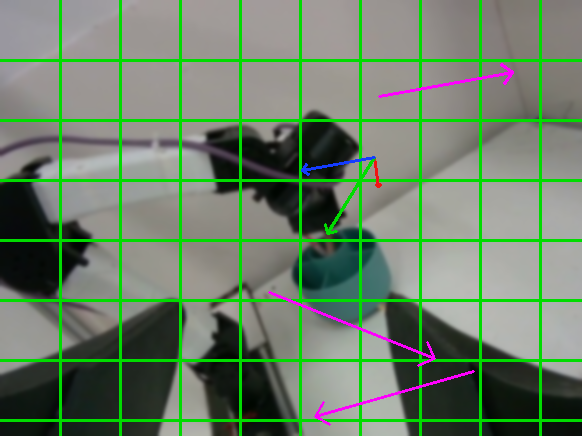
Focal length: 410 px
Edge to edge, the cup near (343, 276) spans 139 mm.
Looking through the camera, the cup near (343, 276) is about 642 mm away.
